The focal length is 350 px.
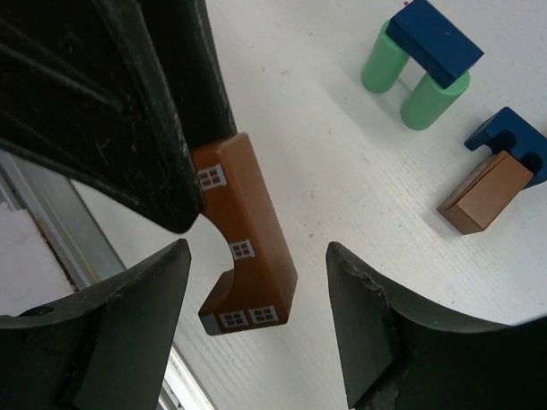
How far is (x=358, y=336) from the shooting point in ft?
0.324

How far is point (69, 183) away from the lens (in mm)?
297

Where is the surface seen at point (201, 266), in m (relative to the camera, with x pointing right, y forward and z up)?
(-0.057, 0.278, -0.048)

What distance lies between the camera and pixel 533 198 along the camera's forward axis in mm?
287

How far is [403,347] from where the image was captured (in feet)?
0.216

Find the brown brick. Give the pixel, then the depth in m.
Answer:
(482, 197), 0.256 m

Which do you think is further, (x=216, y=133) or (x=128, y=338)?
(x=216, y=133)

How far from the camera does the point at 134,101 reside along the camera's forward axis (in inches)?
3.36

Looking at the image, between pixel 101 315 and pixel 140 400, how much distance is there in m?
0.038

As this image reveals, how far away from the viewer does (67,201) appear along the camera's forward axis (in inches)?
11.56

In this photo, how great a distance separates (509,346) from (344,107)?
11.16 inches

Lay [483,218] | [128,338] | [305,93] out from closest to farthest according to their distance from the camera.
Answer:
[128,338] → [483,218] → [305,93]

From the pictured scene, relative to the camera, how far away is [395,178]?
0.291 meters

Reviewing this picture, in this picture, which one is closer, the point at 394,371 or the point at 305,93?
the point at 394,371

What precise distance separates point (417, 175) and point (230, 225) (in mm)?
233

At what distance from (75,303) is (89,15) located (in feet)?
0.217

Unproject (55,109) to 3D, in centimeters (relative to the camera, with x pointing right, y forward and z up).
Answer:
(-5.6, 8.9, 2.4)

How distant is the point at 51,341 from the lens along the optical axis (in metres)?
0.058
